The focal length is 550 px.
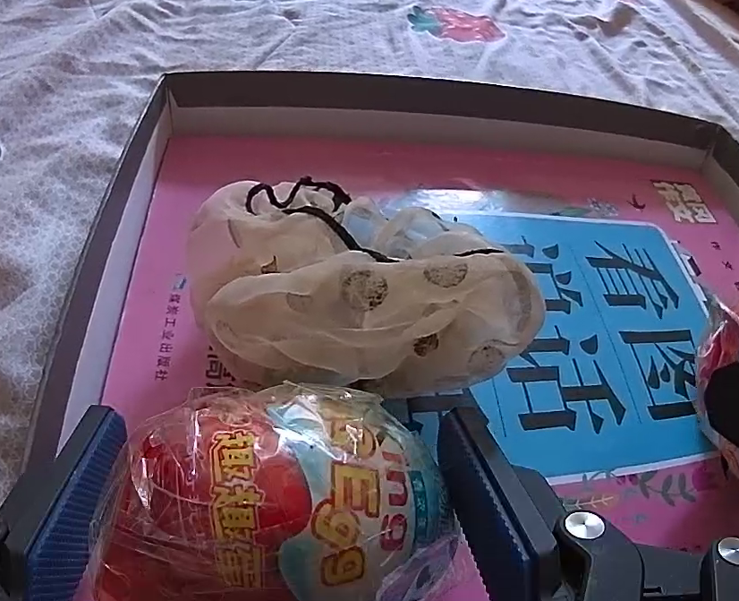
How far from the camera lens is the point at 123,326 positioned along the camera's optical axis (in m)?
0.161

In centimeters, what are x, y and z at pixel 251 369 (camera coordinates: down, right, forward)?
(1.6, -2.7, 12.5)

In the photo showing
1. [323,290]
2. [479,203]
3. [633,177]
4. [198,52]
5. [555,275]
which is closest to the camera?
[323,290]

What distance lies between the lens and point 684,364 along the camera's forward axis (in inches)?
7.20

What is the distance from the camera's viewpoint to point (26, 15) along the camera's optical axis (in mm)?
277

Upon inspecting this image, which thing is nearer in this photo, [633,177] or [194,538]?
[194,538]

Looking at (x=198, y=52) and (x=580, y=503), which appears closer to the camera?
(x=580, y=503)

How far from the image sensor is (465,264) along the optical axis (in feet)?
0.366

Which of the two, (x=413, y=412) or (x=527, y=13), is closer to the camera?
(x=413, y=412)

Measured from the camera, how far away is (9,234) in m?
0.175

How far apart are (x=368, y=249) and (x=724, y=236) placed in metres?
0.214

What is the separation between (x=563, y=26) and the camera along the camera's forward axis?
1.297ft

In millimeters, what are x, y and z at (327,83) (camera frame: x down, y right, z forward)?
(-95, -17, 230)

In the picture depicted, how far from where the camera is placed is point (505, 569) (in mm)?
81

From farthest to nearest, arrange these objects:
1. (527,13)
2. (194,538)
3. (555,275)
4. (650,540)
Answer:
(527,13) > (555,275) > (650,540) > (194,538)

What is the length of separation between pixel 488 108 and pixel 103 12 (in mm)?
247

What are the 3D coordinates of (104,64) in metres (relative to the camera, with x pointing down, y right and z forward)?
(-0.129, -0.142, 0.256)

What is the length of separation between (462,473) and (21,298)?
0.488 feet

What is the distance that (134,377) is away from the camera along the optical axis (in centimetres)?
15.0

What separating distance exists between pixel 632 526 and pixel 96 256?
0.178 meters

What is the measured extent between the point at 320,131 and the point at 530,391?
14.5cm

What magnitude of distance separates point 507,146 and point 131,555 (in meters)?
0.234

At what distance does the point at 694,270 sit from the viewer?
0.218 m
